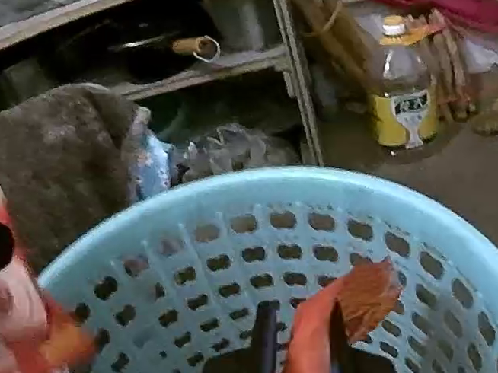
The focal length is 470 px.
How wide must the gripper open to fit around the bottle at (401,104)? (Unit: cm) 13.5
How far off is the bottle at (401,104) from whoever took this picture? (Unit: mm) 1003
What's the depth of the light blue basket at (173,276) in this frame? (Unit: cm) 28.1
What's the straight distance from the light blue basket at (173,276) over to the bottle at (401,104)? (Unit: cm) 82.3
